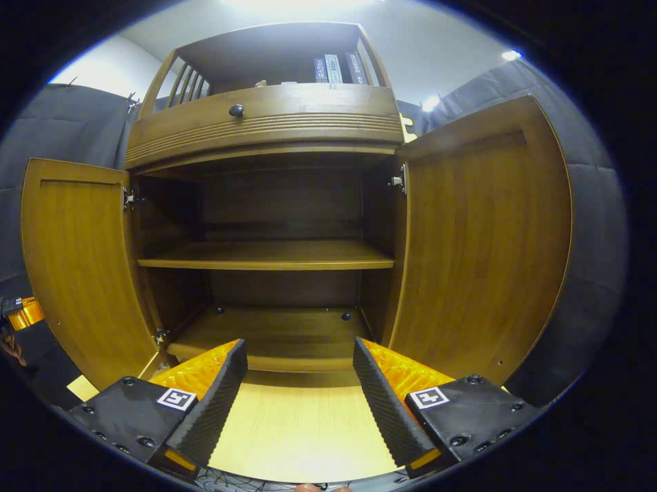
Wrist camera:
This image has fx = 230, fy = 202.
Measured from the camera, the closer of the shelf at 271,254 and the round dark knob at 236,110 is the round dark knob.
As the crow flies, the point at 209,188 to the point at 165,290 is 394 mm.
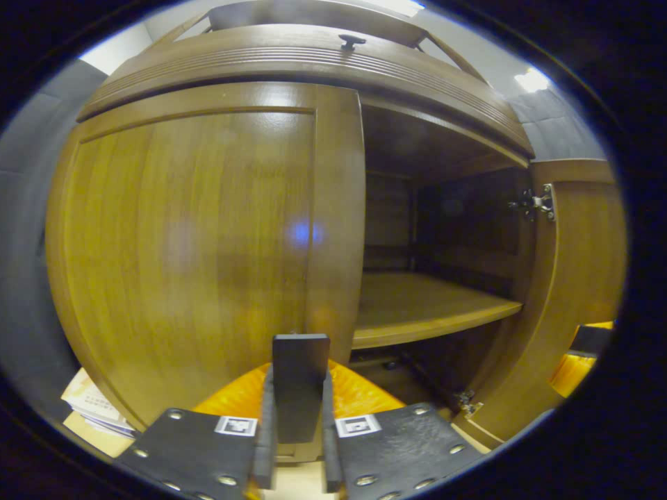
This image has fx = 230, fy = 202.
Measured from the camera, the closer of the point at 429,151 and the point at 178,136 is the point at 178,136.
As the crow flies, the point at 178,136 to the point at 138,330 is 176 mm.
